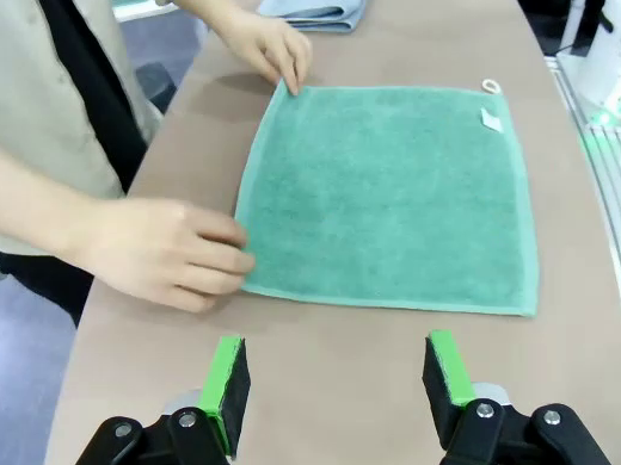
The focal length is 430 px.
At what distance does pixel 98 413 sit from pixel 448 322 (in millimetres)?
366

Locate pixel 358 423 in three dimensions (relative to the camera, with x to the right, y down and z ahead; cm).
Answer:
(4.1, 17.0, 35.7)

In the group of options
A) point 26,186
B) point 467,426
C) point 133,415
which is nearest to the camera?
point 467,426

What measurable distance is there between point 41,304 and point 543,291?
1767mm

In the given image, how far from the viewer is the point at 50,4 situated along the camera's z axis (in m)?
0.386

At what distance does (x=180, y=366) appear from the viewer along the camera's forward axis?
404 mm

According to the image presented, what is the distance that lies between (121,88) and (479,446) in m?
0.618

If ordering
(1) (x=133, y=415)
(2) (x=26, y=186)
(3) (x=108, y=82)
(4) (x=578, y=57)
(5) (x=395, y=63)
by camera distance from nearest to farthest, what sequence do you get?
(2) (x=26, y=186) < (1) (x=133, y=415) < (3) (x=108, y=82) < (5) (x=395, y=63) < (4) (x=578, y=57)

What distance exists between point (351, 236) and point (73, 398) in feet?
1.155

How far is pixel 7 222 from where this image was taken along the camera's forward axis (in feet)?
1.056

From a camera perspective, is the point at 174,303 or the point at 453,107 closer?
the point at 174,303

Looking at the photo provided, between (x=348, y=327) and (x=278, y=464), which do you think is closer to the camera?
(x=278, y=464)

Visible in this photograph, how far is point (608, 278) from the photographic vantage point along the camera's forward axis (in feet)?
1.295

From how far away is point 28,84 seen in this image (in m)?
0.393

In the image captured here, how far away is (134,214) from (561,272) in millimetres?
424

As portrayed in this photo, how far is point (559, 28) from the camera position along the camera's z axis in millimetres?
2132

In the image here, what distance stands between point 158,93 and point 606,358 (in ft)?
4.925

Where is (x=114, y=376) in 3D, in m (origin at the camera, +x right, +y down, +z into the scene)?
(-0.206, 0.148, 0.405)

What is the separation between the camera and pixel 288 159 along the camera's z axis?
0.529 m

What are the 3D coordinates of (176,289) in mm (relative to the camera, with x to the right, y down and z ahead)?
(-118, 49, 366)

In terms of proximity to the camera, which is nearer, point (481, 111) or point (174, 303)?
point (174, 303)

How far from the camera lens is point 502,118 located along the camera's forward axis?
1.766ft

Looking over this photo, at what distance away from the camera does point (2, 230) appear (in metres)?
0.327
